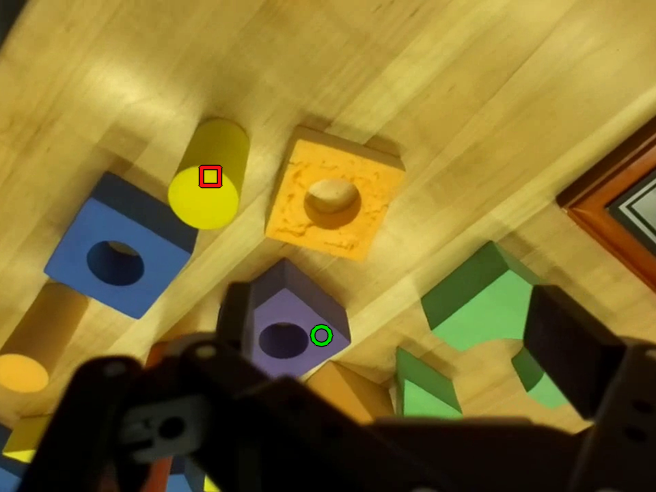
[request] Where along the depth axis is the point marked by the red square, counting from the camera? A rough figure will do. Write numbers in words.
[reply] ten inches
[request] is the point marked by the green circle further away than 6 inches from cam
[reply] yes
